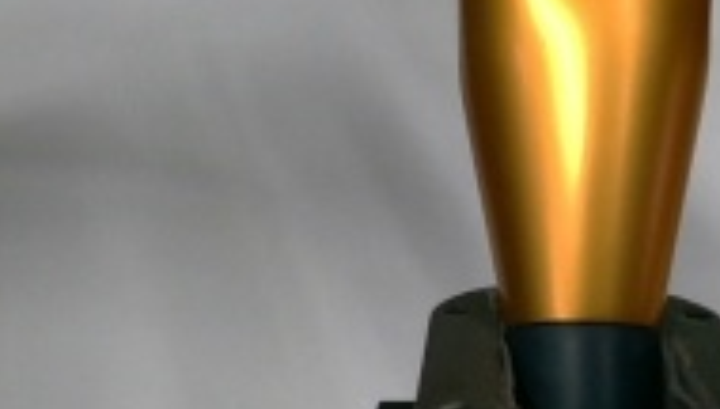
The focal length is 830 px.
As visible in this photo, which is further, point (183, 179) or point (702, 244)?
point (183, 179)

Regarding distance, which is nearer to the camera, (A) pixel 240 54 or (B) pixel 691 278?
(B) pixel 691 278

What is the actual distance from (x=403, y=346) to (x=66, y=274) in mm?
122

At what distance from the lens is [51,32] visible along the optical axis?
41.7cm

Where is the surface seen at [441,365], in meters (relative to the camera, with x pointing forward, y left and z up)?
(0.082, -0.008, -0.016)

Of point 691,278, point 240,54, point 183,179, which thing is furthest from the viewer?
point 240,54

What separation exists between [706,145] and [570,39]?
9.34 inches

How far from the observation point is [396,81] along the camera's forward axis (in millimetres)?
352

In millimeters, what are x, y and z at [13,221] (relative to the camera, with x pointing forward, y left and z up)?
(319, 122, -8)

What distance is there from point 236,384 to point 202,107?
5.66 inches

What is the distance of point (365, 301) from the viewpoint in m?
0.264

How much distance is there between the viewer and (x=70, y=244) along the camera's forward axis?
0.305 m

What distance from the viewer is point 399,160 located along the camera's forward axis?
0.313 meters

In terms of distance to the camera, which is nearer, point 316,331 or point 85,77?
point 316,331

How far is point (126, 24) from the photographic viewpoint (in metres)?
0.415

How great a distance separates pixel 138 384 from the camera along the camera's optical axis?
0.253 m

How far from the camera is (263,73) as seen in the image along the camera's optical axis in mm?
368

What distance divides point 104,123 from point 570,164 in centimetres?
30.1

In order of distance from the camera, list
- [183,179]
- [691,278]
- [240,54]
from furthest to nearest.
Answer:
[240,54], [183,179], [691,278]

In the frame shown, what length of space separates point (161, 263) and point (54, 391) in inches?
2.16

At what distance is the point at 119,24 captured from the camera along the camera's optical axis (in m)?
0.416

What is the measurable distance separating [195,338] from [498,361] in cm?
19.5

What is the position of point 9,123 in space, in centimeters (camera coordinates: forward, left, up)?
(36.6, 14.0, 3.1)
